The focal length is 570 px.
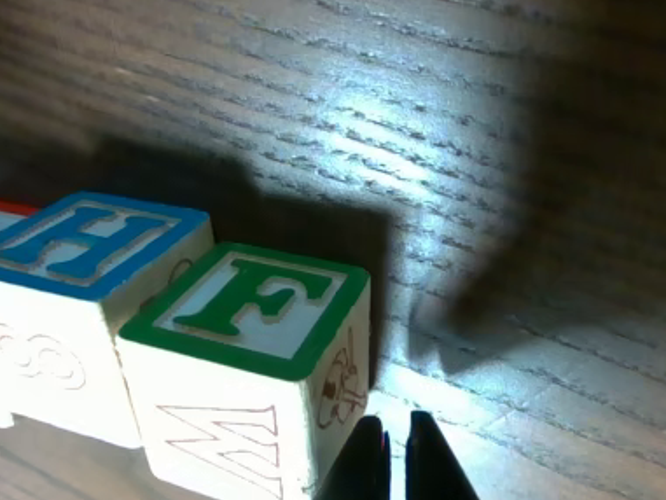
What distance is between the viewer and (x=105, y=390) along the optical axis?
0.10 meters

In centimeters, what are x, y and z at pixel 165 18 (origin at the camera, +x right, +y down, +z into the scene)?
(-2.5, -3.5, 8.9)

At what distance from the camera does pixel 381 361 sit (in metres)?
0.11

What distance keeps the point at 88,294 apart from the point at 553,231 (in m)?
0.07

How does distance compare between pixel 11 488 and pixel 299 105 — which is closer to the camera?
pixel 299 105

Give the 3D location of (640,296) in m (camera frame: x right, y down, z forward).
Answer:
(0.046, 0.007, 0.081)

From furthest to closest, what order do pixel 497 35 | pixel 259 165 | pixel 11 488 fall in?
pixel 11 488, pixel 259 165, pixel 497 35

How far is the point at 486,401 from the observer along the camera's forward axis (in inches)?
4.01

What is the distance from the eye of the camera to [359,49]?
80 mm

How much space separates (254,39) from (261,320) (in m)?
0.04

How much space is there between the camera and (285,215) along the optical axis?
0.10 meters

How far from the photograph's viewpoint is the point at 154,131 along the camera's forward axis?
10.1cm

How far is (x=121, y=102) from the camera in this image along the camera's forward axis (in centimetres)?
10.0

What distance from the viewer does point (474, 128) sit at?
0.259ft

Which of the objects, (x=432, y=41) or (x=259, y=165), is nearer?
(x=432, y=41)

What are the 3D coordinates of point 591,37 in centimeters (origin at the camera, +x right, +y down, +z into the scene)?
(3.2, -2.7, 6.8)

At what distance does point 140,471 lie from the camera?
0.16 m

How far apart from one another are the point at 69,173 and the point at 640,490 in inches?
4.83

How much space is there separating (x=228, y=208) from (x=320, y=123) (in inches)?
0.99

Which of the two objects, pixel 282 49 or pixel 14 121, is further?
pixel 14 121

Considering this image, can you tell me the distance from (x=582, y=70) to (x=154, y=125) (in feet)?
0.23

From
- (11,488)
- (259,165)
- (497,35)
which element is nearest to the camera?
(497,35)

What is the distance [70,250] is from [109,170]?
0.02 m
